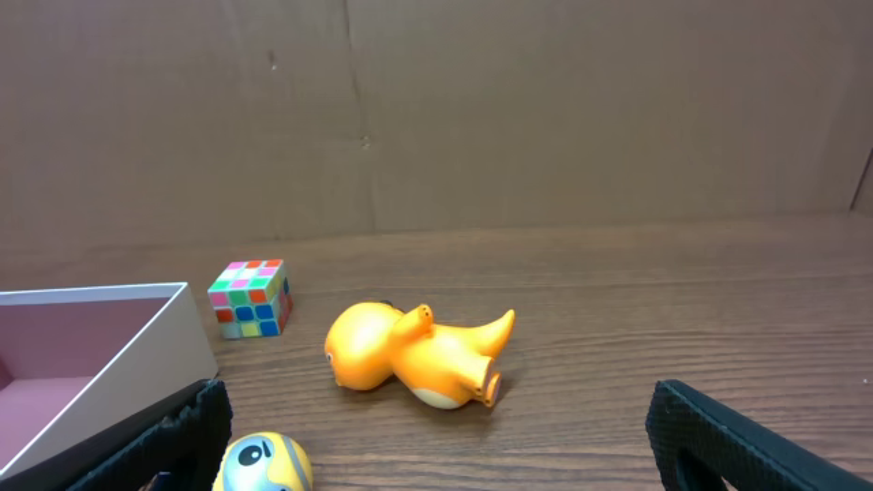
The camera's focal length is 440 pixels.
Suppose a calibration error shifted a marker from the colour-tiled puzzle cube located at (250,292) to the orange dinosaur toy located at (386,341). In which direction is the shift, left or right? right
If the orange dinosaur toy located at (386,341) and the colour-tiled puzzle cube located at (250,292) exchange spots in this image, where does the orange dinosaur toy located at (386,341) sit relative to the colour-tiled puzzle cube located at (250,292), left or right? left
